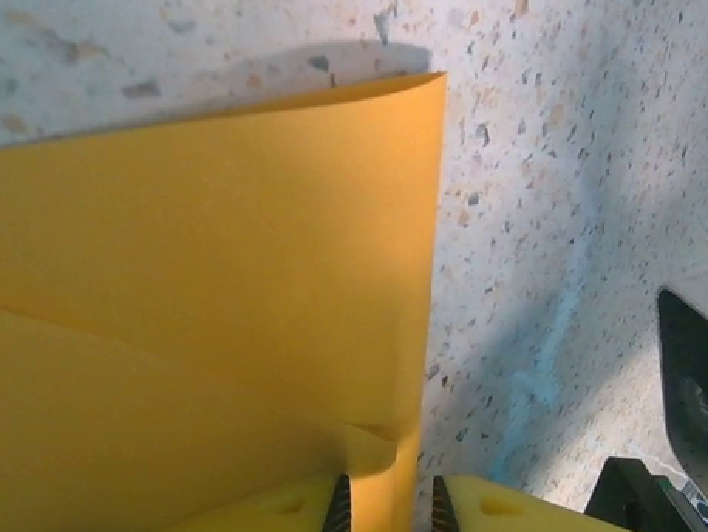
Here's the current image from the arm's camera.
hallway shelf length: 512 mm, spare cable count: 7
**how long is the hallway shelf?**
the hallway shelf is 512 mm long.

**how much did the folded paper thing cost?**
can't tell from the photo

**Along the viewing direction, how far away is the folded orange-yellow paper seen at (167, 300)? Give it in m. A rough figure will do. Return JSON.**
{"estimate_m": 0.06}

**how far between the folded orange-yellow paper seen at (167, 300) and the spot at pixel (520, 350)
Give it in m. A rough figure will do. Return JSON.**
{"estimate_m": 0.09}

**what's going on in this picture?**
a gripper is at the edge of a folded orange-yellow paper item lying on a pale speckled surface, with part of a dark object off to the right.

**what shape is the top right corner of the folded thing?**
it comes to a sharp point.

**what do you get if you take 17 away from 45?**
you get 28.

